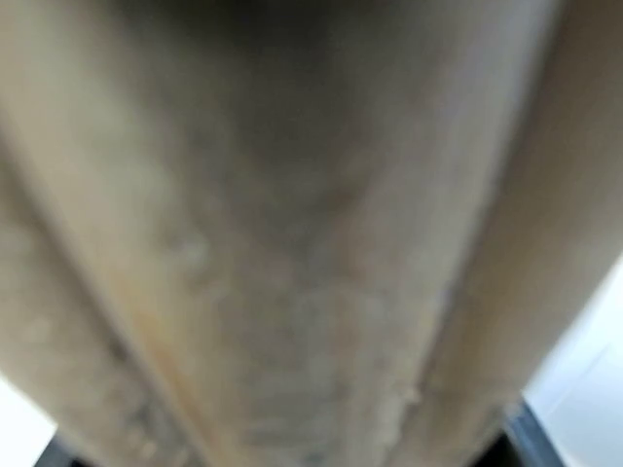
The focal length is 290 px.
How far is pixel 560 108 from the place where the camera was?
0.100 m

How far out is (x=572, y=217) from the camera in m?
0.109

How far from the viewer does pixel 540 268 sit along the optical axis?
118 millimetres

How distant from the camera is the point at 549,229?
0.366 ft

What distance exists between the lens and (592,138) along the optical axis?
10.3cm

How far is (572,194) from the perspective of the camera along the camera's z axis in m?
0.106
